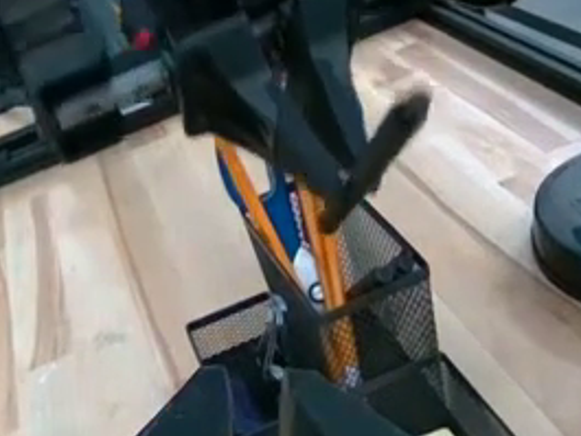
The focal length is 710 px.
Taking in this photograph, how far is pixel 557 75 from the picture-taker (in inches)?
22.77

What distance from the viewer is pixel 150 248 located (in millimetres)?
537

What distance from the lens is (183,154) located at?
64.3 centimetres

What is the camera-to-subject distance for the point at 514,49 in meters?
0.62

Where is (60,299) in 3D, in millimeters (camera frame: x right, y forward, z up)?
(-171, 509, -60)

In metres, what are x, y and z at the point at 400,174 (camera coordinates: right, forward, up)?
(0.078, 0.542, 0.031)

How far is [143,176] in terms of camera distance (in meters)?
0.62

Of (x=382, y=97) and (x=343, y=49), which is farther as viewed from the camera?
(x=382, y=97)

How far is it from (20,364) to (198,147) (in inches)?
10.43

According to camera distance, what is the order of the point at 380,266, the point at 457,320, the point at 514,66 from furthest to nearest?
1. the point at 514,66
2. the point at 457,320
3. the point at 380,266

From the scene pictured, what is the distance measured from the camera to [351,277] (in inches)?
13.93

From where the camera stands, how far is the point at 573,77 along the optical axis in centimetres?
56.6

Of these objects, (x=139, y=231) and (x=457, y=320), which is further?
(x=139, y=231)

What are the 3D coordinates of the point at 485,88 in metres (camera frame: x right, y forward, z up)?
(0.154, 0.612, 0.103)

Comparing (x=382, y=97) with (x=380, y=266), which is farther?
(x=382, y=97)

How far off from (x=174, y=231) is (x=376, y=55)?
0.28 metres

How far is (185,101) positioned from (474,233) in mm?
257

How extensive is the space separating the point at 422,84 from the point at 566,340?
1.033 feet

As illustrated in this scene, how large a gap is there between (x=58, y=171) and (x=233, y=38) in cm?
46.1

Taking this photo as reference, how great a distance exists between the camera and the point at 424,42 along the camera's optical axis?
0.70 meters

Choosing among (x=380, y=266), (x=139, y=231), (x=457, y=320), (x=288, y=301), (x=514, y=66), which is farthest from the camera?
(x=514, y=66)

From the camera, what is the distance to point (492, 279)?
436 mm

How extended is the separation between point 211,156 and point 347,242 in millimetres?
291
